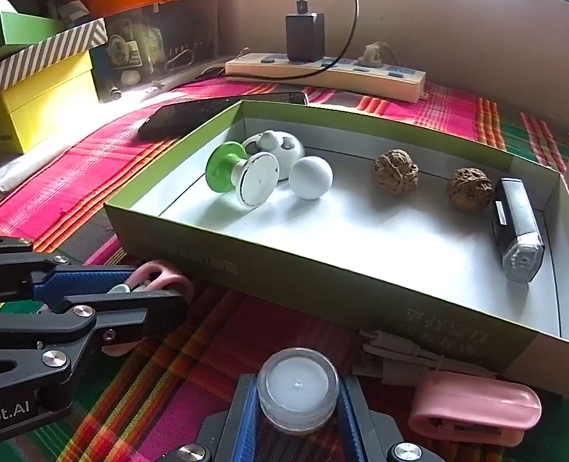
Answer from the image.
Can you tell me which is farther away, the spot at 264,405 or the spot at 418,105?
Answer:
the spot at 418,105
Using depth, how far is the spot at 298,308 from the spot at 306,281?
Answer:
about 2.1cm
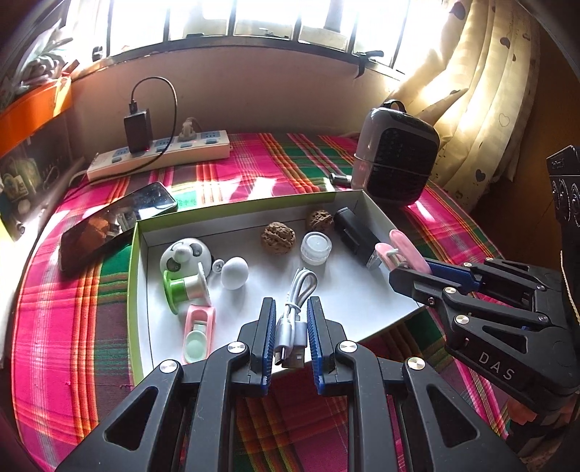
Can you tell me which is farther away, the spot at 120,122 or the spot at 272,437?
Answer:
the spot at 120,122
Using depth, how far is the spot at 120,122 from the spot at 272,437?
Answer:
about 57.5cm
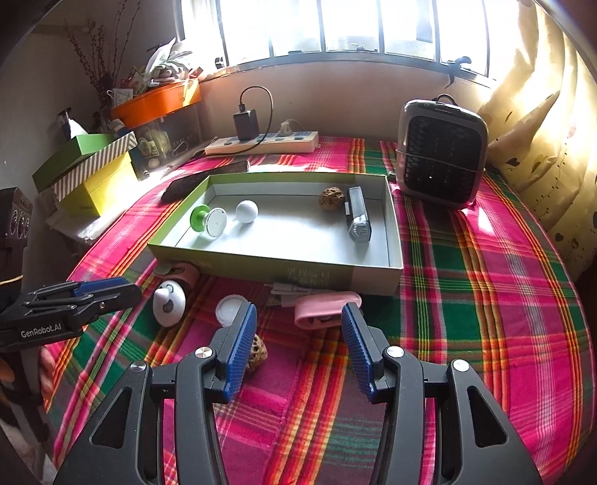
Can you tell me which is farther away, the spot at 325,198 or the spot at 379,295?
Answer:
the spot at 325,198
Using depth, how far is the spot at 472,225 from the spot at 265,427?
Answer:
about 30.3cm
